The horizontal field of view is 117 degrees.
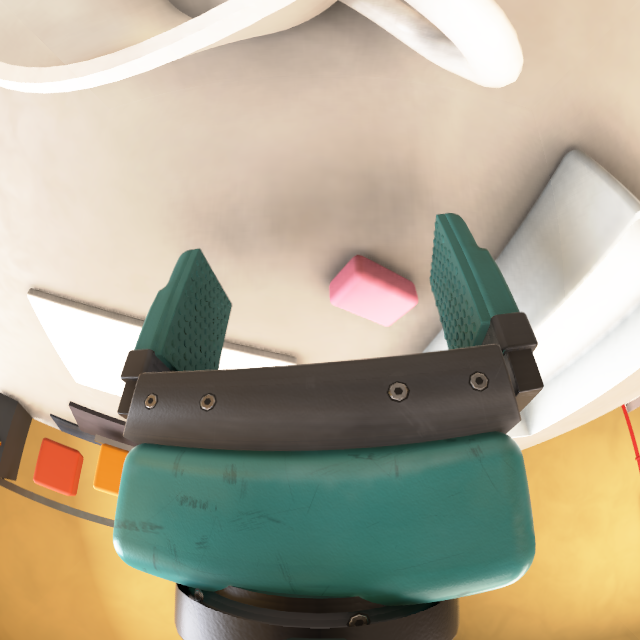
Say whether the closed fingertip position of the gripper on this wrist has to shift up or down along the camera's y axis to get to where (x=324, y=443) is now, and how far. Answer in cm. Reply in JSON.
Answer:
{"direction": "down", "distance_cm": 4.8}

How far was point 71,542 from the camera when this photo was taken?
1.045 metres

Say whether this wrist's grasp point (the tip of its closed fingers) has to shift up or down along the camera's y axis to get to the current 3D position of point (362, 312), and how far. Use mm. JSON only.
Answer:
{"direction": "down", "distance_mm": 20}

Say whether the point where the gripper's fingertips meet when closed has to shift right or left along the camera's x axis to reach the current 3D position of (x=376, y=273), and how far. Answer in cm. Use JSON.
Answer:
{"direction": "right", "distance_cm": 2.9}

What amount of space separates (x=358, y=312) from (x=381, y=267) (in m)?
0.029

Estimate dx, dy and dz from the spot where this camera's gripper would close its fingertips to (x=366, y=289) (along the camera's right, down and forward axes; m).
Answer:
(0.024, 0.008, 0.032)

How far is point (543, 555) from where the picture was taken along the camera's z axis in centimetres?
174.0

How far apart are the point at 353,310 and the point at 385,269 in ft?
0.096

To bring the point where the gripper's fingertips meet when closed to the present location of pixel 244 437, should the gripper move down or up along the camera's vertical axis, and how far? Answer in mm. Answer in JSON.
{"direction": "down", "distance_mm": 49}

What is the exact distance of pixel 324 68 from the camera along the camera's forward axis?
9.0 cm

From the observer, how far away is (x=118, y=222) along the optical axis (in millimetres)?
142

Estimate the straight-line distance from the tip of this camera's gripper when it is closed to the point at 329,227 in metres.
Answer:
0.032

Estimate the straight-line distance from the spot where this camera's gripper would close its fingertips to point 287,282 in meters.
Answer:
0.057

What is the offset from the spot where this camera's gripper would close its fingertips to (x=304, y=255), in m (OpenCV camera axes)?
(-0.009, -0.011, 0.037)

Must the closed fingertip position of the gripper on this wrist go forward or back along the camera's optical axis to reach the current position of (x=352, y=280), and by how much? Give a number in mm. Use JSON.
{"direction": "forward", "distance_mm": 29}

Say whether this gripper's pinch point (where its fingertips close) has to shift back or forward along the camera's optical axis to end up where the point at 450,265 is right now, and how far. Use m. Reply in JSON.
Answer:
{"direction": "back", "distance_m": 0.032}

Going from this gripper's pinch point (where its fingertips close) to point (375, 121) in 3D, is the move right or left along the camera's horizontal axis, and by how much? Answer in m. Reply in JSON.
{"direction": "right", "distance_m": 0.022}

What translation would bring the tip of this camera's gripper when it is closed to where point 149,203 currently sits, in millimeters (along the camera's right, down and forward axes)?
(-87, -35, 6)

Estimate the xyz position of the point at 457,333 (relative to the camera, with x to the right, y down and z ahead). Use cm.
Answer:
(4.7, 0.5, 9.9)

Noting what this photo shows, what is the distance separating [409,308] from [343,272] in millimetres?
43
